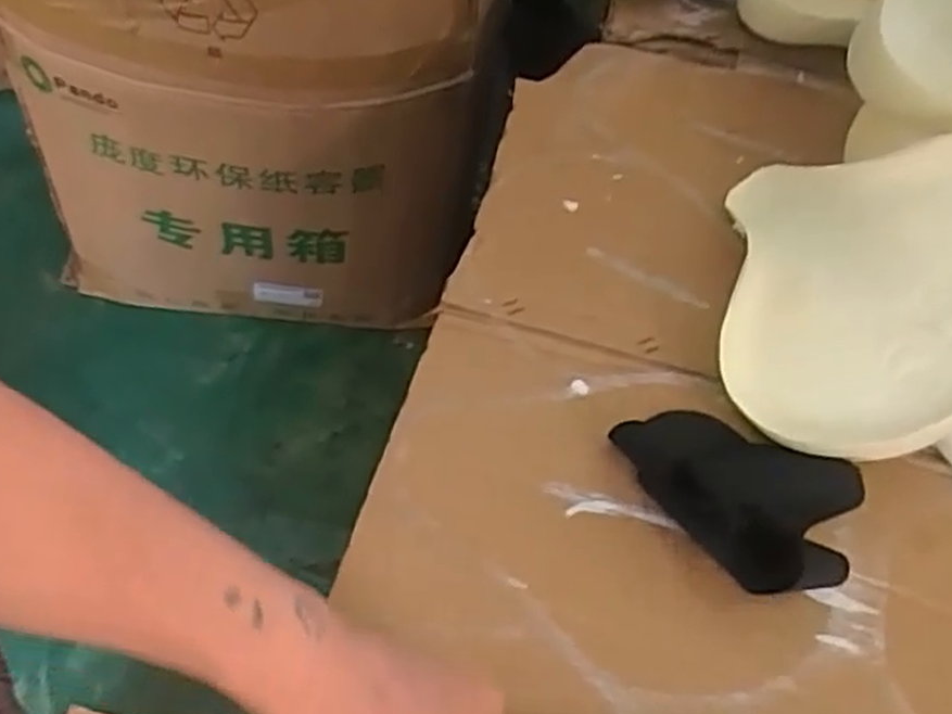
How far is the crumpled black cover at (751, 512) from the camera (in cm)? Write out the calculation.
Endpoints: (614, 426), (857, 508)
True size ≈ 17.2 cm
Size in pixels = √((857 − 614)² + (508 − 426)²) = 256 px
Focal length ≈ 880 px
Depth = focal length × true size / size in pixels = 880 × 17.2 / 256 = 59.1 cm
